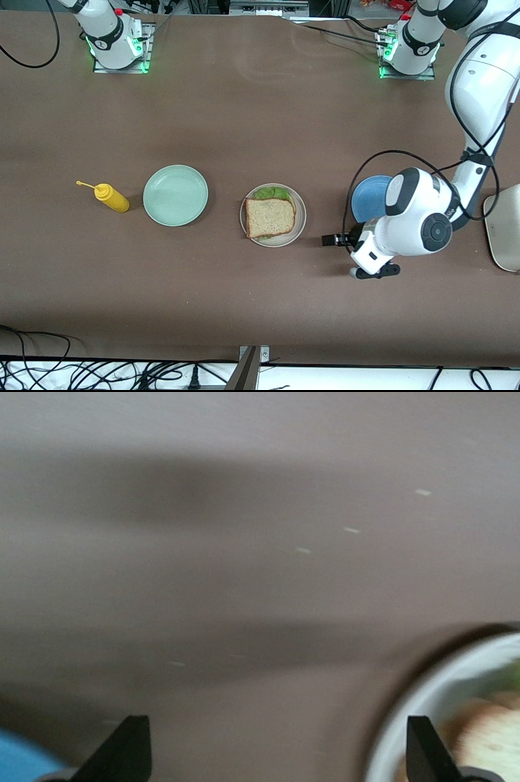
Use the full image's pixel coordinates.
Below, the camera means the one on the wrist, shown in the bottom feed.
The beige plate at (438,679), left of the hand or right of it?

right

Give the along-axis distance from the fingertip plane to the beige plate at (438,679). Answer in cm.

roughly 11.7 centimetres

